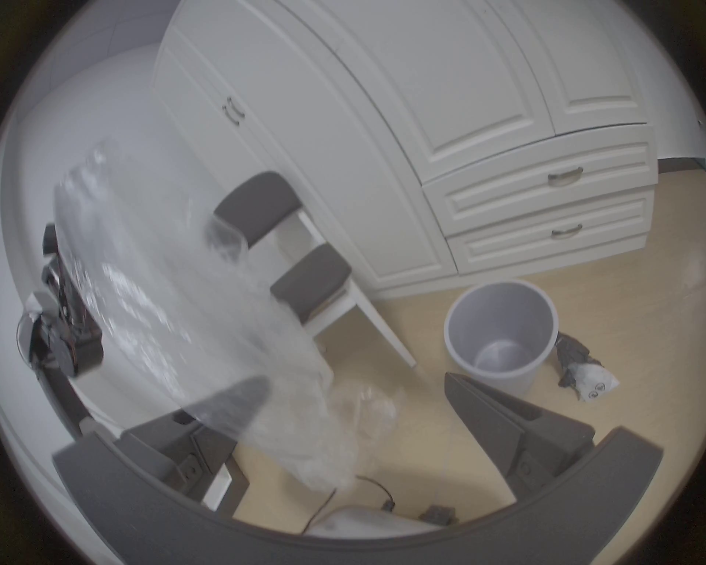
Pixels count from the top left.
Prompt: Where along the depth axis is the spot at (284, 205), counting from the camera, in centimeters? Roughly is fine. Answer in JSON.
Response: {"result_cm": 64}

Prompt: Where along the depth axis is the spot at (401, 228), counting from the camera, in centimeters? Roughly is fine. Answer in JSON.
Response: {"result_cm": 63}

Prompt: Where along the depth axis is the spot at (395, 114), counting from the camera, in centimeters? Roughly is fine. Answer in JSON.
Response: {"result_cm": 38}

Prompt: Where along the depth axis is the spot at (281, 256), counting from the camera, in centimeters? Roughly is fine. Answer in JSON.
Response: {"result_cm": 102}

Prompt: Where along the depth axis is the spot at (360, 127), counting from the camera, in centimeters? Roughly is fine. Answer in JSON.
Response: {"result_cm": 44}

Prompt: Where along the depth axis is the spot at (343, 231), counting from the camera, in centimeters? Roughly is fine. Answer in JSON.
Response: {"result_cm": 73}

